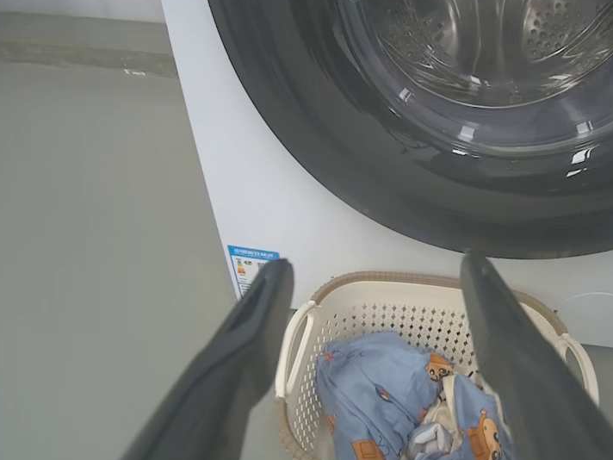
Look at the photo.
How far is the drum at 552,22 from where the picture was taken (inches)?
Around 13.1 inches

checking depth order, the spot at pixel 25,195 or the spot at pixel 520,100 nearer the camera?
The spot at pixel 520,100

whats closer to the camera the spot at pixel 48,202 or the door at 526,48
The door at 526,48

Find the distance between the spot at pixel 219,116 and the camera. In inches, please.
Around 16.7 inches

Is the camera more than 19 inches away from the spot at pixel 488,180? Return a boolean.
False

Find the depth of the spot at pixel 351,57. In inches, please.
Around 13.9 inches

